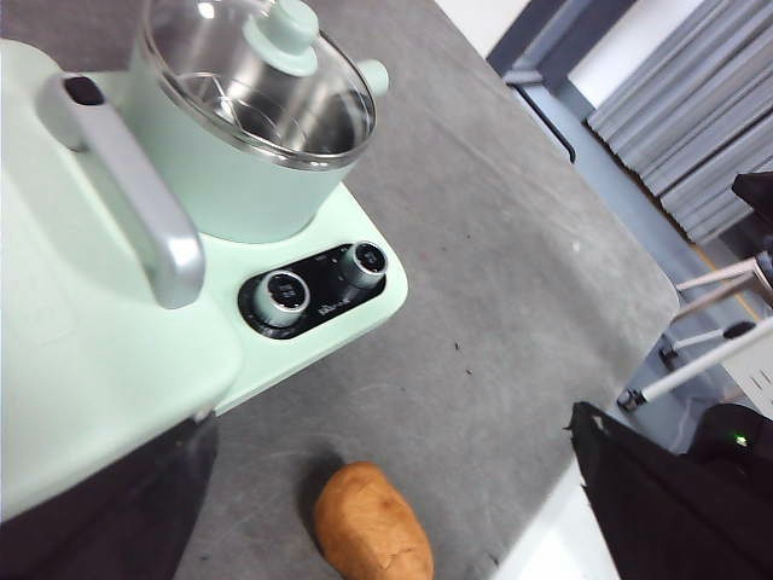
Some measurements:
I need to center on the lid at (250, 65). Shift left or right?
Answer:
Measured against the claw, the lid at (250, 65) lies left.
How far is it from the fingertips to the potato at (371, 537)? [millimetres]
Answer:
Straight-line range from the fingertips to the potato at (371, 537): 242 millimetres.
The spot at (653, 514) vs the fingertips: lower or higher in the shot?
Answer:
The spot at (653, 514) is lower in the shot.
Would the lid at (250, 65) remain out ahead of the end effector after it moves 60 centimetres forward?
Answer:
No
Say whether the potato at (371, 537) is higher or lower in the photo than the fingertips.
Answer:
In the photo, the potato at (371, 537) appears lower than the fingertips.
